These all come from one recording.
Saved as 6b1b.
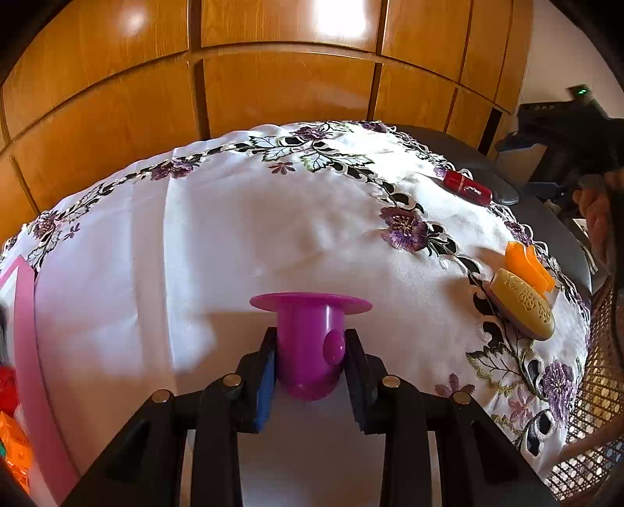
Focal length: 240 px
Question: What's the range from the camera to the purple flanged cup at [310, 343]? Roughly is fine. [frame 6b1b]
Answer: 9 centimeters.

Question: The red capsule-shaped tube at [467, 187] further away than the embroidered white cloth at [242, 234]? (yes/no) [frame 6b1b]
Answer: Yes.

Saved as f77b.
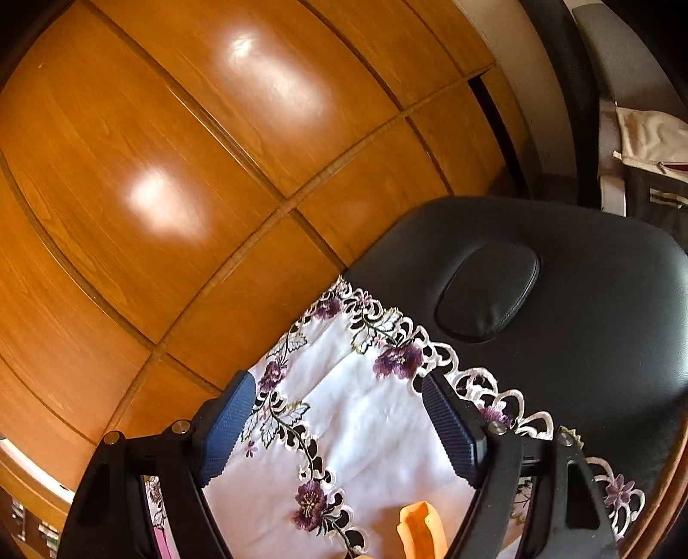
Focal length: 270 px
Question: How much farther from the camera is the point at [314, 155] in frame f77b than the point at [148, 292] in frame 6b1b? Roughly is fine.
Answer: 33 centimeters.

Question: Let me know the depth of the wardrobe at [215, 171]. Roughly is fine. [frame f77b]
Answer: 39 centimeters.

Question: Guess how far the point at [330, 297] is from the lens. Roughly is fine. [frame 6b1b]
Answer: 9 centimeters.

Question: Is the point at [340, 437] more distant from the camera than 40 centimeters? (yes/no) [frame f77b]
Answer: No.

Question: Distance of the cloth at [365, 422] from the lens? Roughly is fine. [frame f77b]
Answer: 25 centimeters.

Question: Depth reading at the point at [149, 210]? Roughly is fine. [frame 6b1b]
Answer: 19 centimeters.

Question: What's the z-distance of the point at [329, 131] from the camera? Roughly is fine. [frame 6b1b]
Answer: 34 centimeters.

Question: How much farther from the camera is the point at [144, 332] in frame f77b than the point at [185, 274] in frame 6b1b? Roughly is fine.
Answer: 26 centimeters.

